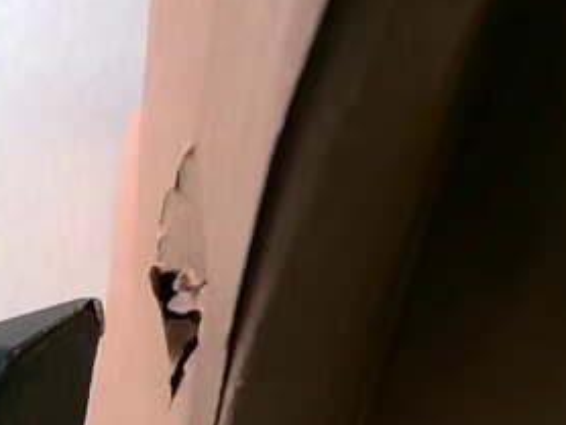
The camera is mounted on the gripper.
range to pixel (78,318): 0.10 meters
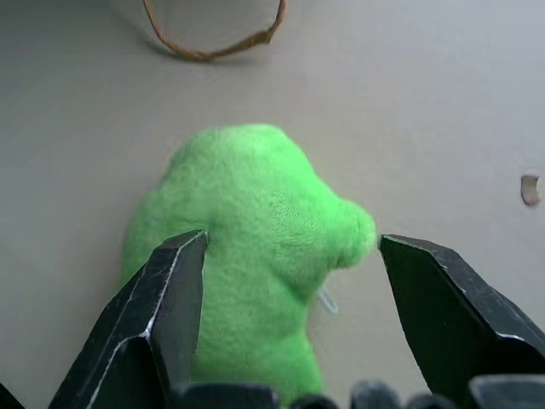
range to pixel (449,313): 0.07 meters
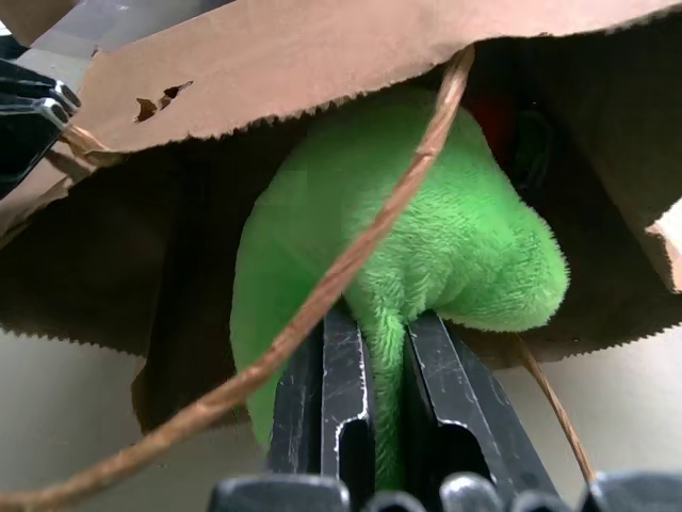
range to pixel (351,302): 0.07 meters
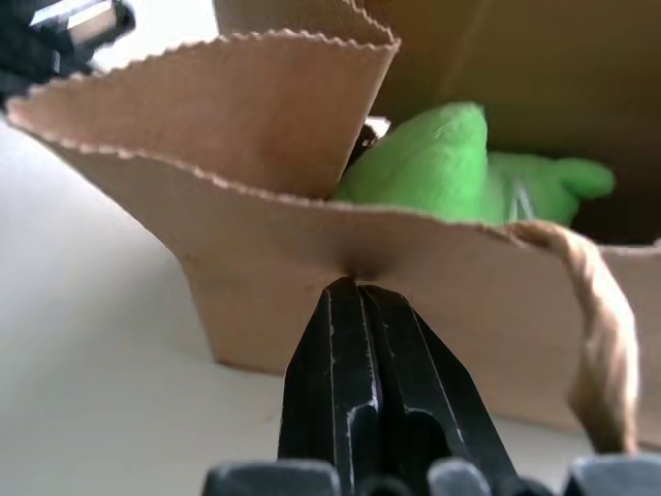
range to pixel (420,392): 0.06 meters
